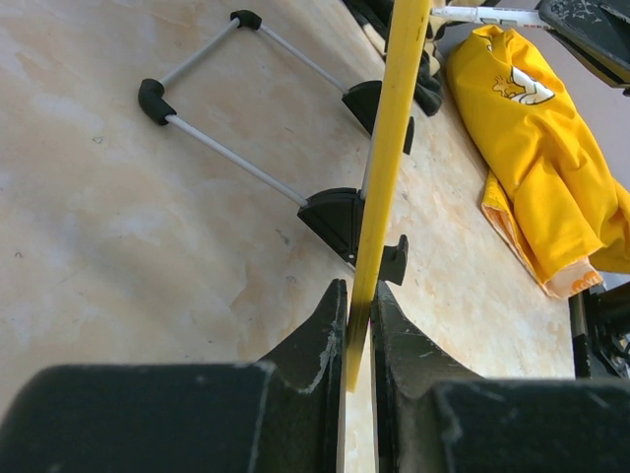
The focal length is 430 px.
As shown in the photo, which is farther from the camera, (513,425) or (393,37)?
(393,37)

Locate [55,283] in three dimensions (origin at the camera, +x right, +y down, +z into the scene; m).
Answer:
(-0.089, 0.016, 0.156)

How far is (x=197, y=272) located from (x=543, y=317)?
38.6cm

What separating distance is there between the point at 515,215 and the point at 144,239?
444mm

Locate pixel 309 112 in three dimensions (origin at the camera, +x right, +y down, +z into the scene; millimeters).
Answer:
(-3, -93, 322)

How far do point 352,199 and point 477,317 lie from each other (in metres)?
0.190

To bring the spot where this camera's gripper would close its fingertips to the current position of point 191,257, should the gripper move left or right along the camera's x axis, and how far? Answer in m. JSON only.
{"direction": "left", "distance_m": 0.070}

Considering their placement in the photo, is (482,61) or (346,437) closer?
(346,437)

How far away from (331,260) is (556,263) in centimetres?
32.8

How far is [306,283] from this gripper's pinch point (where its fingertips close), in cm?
8.6

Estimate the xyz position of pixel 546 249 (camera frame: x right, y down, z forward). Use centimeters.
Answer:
(26.4, 1.5, 45.8)

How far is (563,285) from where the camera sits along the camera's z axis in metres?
0.470

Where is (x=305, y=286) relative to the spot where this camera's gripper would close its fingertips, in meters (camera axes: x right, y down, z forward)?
(-0.020, 0.007, 0.082)

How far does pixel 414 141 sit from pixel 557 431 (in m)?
0.428

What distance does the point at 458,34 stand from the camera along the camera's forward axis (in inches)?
23.50

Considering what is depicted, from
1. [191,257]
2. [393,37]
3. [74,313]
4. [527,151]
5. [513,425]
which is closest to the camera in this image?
[513,425]

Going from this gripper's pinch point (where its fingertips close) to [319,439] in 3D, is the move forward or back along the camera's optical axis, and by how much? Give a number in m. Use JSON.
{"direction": "back", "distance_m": 0.086}

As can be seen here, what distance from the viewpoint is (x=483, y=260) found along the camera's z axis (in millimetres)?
400

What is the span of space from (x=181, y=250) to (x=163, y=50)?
0.129 meters

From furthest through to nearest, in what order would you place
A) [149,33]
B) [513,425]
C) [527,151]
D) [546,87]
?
[546,87] > [527,151] > [149,33] > [513,425]

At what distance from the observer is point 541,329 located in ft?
1.343

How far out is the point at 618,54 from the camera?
249mm

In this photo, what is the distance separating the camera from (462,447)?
0.108 ft

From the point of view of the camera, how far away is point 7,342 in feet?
0.455

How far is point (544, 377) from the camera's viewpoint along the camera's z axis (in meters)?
0.362

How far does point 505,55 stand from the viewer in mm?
530

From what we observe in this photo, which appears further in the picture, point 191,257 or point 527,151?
point 527,151
